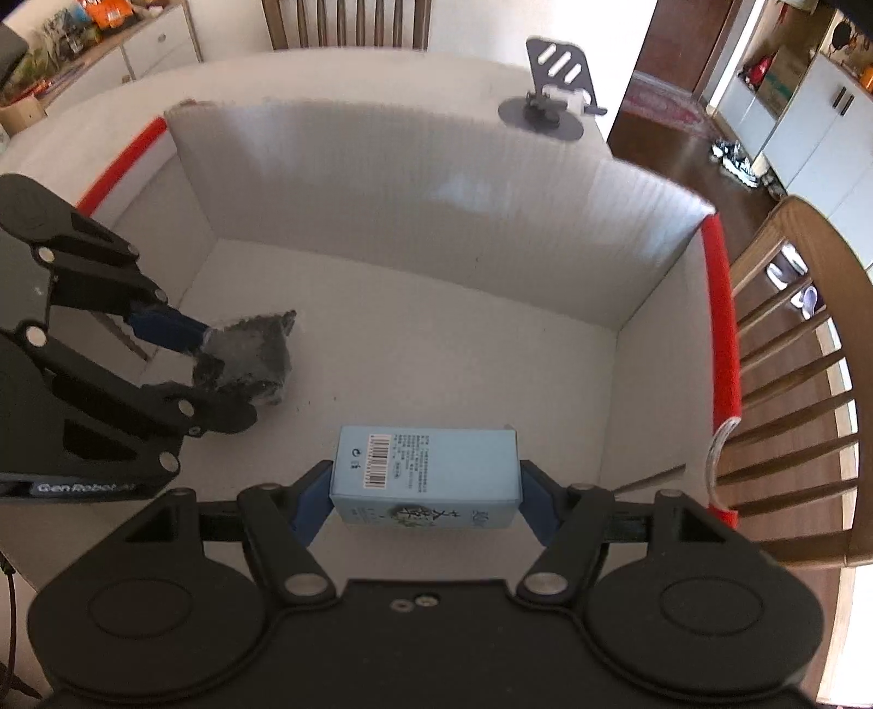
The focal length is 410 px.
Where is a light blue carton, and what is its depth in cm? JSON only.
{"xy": [429, 472], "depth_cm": 13.3}
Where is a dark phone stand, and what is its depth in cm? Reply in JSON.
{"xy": [554, 93], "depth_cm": 26.4}
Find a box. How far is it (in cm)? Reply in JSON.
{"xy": [393, 186], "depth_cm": 18.1}
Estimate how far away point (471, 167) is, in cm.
16.0
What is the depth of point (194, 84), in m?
0.361
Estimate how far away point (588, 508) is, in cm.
8.2
